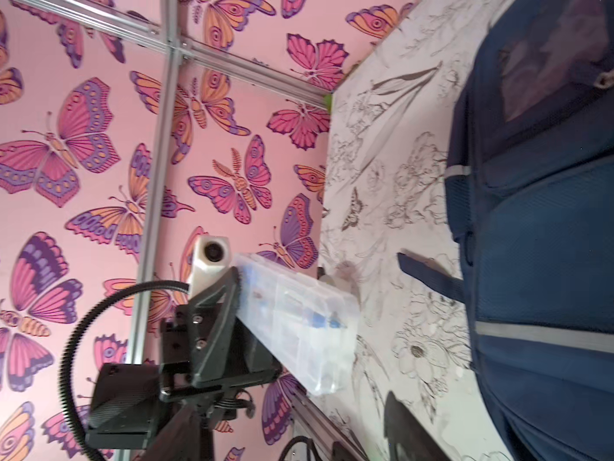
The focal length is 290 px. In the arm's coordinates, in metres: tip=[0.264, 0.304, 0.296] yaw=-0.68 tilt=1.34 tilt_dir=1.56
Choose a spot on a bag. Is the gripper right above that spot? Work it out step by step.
Bag: at (579, 199)
Spot straight below the gripper: (594, 404)
Gap right in the image: about 0.021 m (measured parallel to the ground, though from here the point appears left of the landing spot)
Gap up in the image: about 0.108 m
Image right, in the arm's axes = (cos(yaw), sin(yaw)) = (cos(-0.68), sin(-0.68)) = (0.778, -0.629)
Image up, in the arm's axes = (-sin(yaw), cos(yaw)) = (0.629, 0.778)
Move = gap right * image right + gap up * image up = 0.021 * (0.778, -0.629) + 0.108 * (0.629, 0.778) = (0.084, 0.071) m
New position = tip + move = (0.264, 0.304) + (0.084, 0.071) = (0.348, 0.375) m
Distance to move = sqrt(0.084^2 + 0.071^2) = 0.110 m
Lined up (within 0.02 m)? 0.110 >= 0.02, so no
